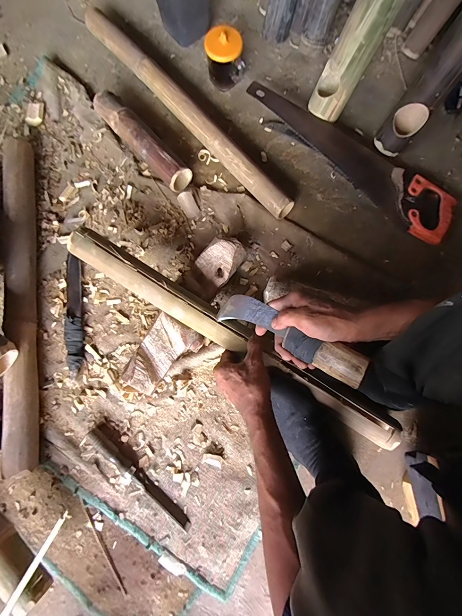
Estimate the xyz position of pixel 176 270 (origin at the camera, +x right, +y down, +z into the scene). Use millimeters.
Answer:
(-113, -79, 606)

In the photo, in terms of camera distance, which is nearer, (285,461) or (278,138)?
(285,461)

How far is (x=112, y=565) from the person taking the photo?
1.660 feet

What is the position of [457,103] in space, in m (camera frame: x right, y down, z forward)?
(0.490, -0.442, 0.625)

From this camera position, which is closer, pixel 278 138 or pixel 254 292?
pixel 254 292

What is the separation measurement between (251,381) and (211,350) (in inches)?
6.03

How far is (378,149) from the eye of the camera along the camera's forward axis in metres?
0.622

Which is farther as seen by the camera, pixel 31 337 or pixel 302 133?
pixel 302 133

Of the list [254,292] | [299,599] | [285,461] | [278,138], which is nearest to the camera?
[299,599]

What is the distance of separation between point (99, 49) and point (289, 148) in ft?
1.682

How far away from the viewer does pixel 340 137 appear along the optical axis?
0.608 meters

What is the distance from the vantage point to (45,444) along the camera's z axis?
1.770 ft

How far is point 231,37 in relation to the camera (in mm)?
588

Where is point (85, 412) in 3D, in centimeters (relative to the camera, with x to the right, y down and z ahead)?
(-27.7, 19.8, 55.3)

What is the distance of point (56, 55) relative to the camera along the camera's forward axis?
27.07 inches

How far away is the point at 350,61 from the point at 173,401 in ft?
2.327

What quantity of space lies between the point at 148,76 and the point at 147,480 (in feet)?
2.694

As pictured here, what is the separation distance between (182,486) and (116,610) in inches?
8.60

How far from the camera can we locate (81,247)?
498mm

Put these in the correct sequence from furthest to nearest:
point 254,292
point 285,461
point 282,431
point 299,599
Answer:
point 254,292, point 282,431, point 285,461, point 299,599

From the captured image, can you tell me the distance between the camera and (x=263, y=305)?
0.449 metres

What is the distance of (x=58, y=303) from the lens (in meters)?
0.589

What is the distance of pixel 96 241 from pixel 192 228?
0.196 metres
